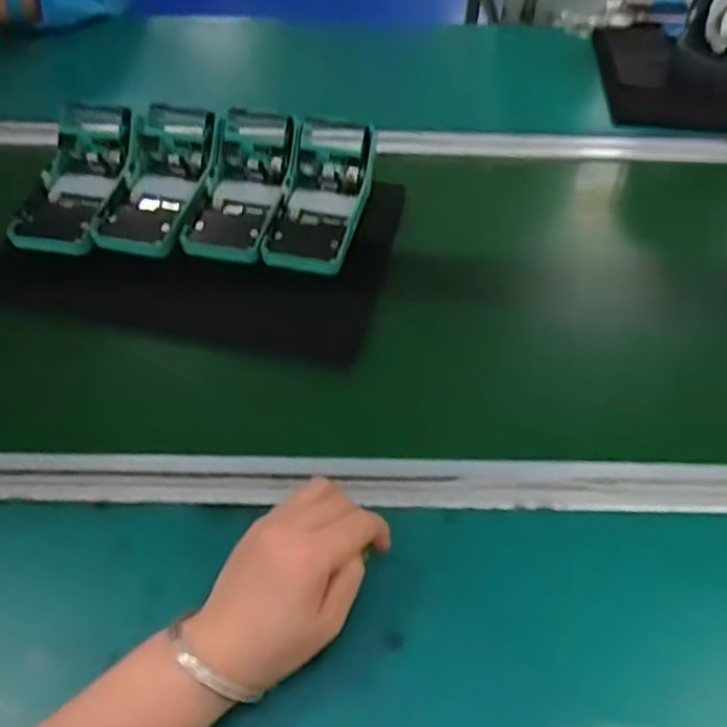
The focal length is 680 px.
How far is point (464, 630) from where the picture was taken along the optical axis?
0.41 metres

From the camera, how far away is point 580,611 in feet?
1.40

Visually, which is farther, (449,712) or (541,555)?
(541,555)

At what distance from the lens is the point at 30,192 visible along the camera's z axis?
65.5cm

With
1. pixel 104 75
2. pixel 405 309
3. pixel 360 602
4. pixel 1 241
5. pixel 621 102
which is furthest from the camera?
pixel 104 75

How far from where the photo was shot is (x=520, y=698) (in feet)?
1.29

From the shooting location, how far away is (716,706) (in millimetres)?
395

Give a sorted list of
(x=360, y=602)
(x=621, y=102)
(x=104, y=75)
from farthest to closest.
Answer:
1. (x=104, y=75)
2. (x=621, y=102)
3. (x=360, y=602)

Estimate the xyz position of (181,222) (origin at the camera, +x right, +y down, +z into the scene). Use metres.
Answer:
(-0.169, -0.131, 0.629)

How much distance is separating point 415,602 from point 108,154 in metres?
0.55

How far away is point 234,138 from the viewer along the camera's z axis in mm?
669

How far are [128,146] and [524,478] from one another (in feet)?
1.64

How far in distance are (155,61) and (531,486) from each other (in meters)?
0.89

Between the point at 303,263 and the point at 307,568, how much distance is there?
1.008ft

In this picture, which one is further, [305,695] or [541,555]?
[541,555]

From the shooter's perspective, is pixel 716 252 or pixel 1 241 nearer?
pixel 1 241

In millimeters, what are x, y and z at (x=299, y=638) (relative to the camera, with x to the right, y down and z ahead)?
(-34, 146, 360)

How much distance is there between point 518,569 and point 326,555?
0.468ft

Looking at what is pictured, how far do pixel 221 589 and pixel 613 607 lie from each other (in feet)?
0.80

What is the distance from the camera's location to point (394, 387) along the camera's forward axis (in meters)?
0.69

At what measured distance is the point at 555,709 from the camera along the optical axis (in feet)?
1.29

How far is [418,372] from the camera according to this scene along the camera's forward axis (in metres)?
0.69

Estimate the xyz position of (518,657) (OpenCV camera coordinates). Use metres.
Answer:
(0.093, 0.178, 0.409)
